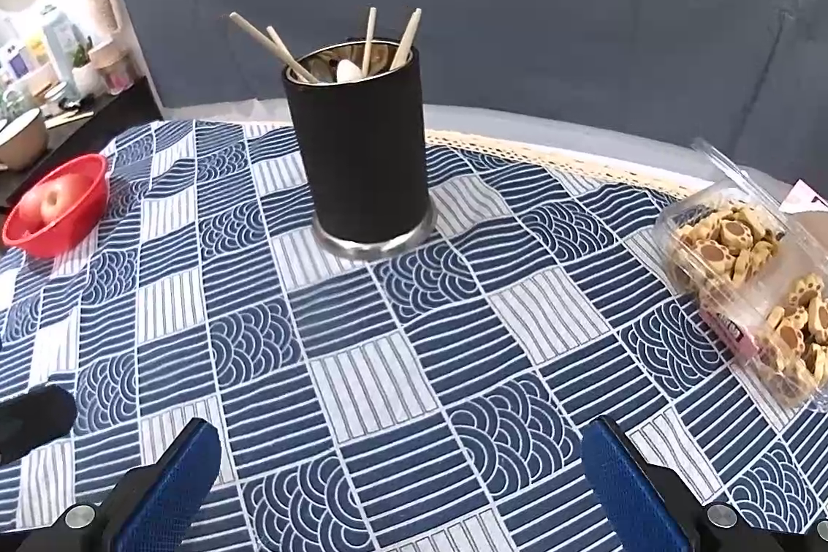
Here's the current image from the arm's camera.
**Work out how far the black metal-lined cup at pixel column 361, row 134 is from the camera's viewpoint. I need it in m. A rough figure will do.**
0.31m

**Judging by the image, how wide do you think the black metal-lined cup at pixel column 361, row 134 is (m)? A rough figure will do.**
0.10m

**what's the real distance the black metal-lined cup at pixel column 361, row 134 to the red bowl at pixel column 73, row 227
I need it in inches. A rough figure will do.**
15in

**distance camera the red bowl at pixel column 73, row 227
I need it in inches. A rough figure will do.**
17in

